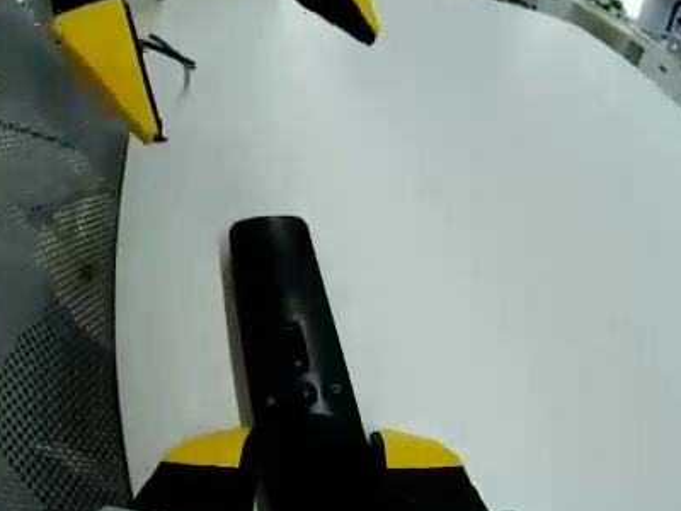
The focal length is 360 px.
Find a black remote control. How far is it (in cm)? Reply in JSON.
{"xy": [309, 426], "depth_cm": 10.9}
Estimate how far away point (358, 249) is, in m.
0.176
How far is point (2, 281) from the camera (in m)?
0.131
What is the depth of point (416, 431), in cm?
12.6
